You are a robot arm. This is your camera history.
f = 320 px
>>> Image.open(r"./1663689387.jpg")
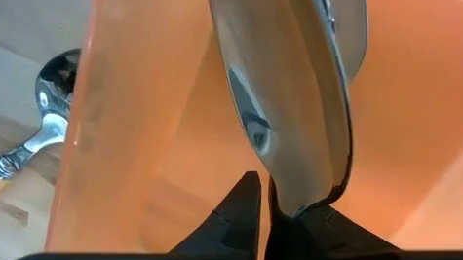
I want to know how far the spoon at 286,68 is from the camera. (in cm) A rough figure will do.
Roughly 7 centimetres.
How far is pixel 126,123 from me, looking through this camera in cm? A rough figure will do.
Roughly 14 centimetres.
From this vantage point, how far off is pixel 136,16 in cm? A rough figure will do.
Roughly 13 centimetres.
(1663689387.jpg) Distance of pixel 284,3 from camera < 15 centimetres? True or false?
True.
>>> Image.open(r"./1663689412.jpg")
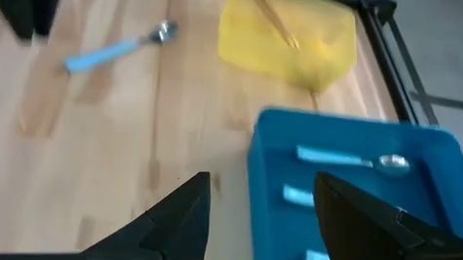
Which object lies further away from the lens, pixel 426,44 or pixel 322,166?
Pixel 426,44.
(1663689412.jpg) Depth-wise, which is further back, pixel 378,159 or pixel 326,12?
Pixel 326,12.
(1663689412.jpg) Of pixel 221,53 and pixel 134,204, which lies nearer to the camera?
Pixel 134,204.
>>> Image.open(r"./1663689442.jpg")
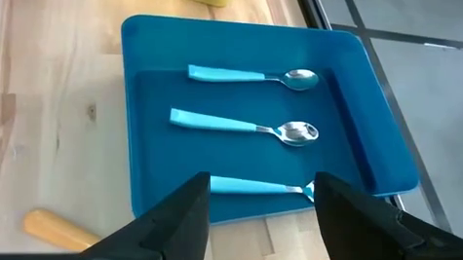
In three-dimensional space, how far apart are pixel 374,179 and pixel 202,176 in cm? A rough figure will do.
Roughly 28 centimetres.
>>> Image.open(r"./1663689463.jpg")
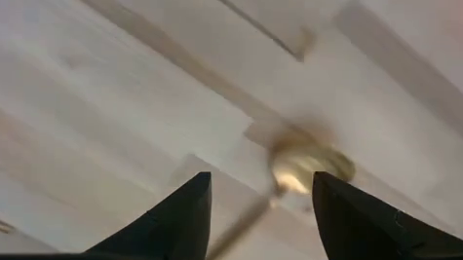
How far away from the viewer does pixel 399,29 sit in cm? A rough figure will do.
Roughly 17 centimetres.
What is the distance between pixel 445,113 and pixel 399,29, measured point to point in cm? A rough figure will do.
Roughly 6 centimetres.
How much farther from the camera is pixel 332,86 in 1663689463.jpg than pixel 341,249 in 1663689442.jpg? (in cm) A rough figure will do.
10 centimetres.
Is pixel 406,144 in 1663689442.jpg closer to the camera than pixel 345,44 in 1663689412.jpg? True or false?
True.
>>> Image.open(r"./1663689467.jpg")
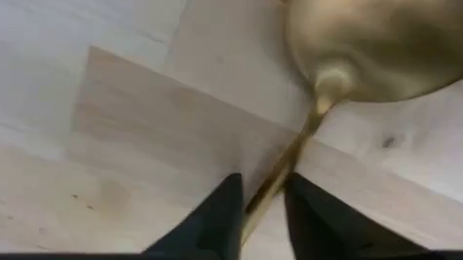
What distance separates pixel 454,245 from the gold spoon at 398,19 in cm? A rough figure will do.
Roughly 9 centimetres.
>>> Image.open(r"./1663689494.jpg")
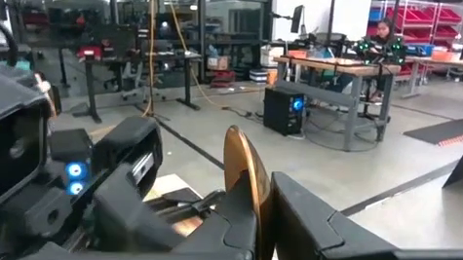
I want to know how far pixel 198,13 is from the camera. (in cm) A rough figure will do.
Roughly 512 centimetres.
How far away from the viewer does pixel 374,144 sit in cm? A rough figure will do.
Roughly 327 centimetres.
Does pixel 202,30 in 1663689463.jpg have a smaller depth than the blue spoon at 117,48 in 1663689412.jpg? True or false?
True.
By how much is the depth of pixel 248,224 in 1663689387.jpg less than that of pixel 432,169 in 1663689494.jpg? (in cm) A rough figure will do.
264 centimetres.
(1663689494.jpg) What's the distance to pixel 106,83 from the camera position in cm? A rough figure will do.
Roughly 469 centimetres.
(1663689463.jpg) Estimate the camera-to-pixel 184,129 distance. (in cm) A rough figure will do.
Roughly 20 centimetres.
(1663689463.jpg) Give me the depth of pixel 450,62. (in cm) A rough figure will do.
Roughly 18 centimetres.
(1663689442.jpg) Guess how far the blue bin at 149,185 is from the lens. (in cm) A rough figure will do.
Roughly 28 centimetres.
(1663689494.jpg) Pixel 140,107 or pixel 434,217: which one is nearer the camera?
Pixel 434,217.
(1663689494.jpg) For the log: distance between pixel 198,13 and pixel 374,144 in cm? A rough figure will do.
Roughly 341 centimetres.
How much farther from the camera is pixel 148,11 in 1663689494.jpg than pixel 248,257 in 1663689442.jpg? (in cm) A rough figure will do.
433 centimetres.
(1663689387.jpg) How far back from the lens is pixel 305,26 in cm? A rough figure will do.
Roughly 7 centimetres.
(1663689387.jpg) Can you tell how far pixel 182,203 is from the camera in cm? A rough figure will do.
Roughly 16 centimetres.
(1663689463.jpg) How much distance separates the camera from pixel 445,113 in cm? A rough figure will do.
Roughly 19 centimetres.
